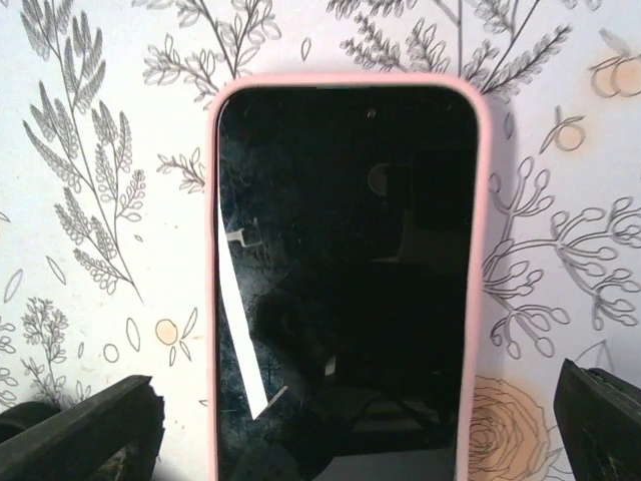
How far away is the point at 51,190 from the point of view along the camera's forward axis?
0.148 metres

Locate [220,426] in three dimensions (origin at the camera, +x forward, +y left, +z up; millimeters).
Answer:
(138, 31, -59)

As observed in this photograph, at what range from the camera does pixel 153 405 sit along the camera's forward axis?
0.319 ft

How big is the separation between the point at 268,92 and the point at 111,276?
80 millimetres

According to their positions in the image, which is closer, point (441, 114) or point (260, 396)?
point (441, 114)

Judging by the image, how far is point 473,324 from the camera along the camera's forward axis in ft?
0.383

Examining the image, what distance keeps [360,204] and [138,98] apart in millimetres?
77

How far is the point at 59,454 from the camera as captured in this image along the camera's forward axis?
0.229 ft

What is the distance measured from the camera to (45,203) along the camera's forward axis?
0.149m

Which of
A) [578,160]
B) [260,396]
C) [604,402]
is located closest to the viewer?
[604,402]

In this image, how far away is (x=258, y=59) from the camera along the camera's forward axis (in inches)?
4.95

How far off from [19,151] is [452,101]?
13.8 centimetres

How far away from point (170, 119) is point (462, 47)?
0.087 m

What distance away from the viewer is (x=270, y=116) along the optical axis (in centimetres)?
12.0

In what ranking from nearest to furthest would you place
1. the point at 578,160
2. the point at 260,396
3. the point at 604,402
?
the point at 604,402 → the point at 578,160 → the point at 260,396

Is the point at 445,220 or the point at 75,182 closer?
the point at 445,220

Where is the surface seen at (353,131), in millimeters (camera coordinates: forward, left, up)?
(115, -9, 29)

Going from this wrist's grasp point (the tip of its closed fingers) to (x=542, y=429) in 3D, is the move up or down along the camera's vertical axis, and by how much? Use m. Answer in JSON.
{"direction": "down", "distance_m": 0.020}

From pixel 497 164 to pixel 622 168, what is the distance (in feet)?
0.104

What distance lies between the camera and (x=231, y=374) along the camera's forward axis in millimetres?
135

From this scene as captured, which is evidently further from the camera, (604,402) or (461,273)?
(461,273)

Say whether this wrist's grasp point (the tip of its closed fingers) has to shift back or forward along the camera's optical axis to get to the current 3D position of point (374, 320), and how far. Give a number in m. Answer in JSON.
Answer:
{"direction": "forward", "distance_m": 0.027}

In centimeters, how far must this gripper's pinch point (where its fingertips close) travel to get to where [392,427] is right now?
3.8

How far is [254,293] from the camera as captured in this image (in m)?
0.129

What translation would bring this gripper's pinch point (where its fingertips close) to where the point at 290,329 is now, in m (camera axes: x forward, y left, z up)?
(0.033, 0.019, 0.009)

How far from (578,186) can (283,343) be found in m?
0.093

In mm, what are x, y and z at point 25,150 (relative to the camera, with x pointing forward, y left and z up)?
(148, 96, 29)
